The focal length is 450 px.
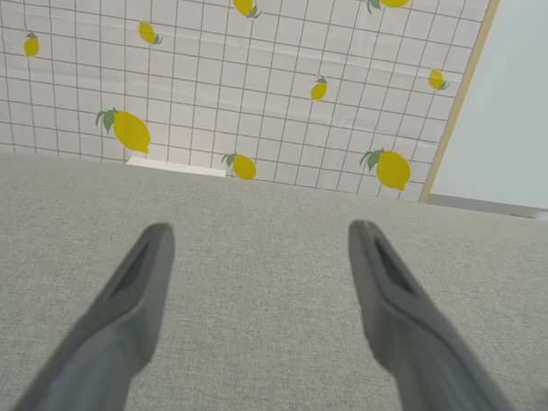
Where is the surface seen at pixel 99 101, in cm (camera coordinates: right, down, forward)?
(-37.6, -22.6, 94.0)

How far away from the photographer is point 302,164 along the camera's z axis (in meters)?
1.03

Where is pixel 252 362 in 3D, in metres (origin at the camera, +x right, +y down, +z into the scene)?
(-0.013, 0.094, 0.267)

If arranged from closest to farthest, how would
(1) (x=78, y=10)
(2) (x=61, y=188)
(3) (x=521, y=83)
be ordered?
(2) (x=61, y=188)
(1) (x=78, y=10)
(3) (x=521, y=83)

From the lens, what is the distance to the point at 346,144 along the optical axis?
101.0 cm

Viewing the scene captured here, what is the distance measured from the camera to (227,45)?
2.943 ft

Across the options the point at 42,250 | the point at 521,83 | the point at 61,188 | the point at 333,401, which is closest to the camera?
the point at 333,401

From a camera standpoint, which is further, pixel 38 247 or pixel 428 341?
pixel 38 247

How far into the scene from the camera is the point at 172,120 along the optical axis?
0.97m

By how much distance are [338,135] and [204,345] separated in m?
0.79

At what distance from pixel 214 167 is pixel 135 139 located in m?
0.19

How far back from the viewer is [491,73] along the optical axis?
1108 millimetres

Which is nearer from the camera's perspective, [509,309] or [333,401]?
[333,401]

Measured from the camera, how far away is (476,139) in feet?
3.91

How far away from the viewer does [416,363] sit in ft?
0.28

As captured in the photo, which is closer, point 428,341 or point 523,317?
point 428,341

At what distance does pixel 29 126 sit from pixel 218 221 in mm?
771

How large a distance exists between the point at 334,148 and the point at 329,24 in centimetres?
26.4

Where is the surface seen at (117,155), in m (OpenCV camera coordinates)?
(-0.354, -0.115, 0.994)

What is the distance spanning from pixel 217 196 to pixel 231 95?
1.799ft

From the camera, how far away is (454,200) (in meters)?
1.27

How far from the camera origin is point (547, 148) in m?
1.22

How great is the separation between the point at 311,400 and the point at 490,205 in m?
1.19
